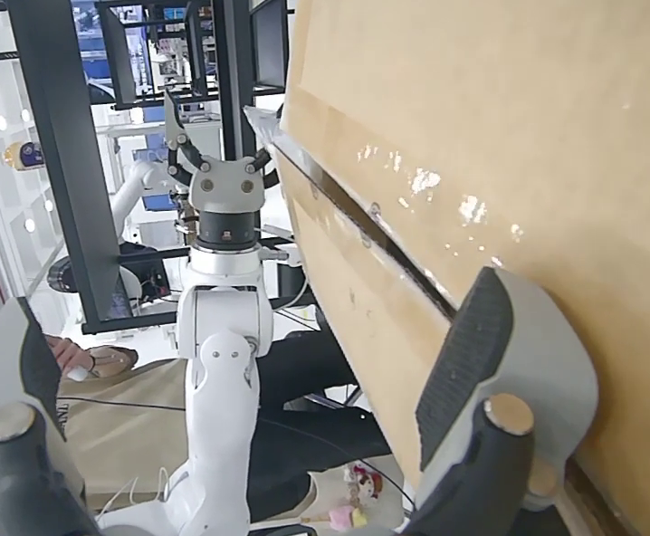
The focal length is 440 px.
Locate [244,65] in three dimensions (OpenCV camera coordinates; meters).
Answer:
(-0.132, -0.319, 0.684)

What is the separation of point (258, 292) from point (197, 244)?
8.0 cm

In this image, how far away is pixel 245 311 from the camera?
17.51 inches

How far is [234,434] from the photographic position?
0.46 m

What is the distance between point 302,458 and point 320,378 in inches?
6.14

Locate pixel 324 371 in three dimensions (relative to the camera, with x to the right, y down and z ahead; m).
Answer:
(-0.009, 0.225, 0.928)

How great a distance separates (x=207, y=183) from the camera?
41.3cm

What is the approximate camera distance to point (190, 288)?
1.451 ft

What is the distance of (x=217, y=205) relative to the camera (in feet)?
1.36

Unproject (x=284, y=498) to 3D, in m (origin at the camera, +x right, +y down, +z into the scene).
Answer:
(-0.097, 0.527, 0.998)

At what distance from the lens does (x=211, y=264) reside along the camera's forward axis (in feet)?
1.42

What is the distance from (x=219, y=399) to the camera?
0.44 m

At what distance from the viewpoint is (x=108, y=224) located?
35.98 inches

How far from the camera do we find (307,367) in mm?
917
